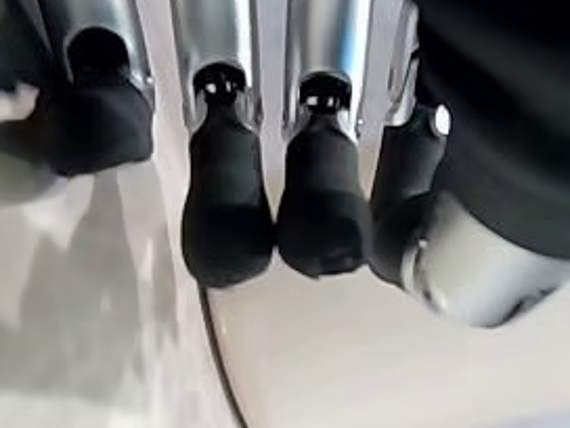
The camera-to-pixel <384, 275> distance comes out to 12 centimetres.
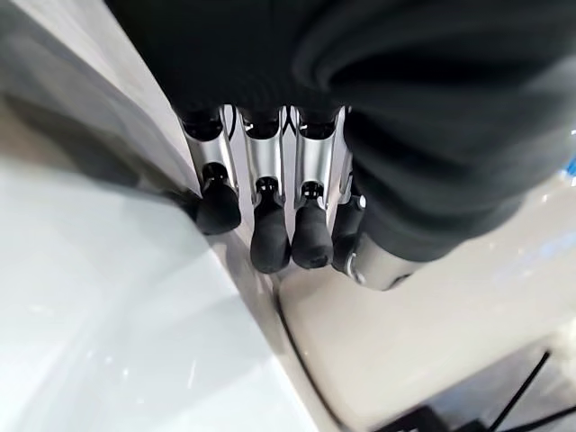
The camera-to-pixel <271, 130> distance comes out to 11 centimetres.
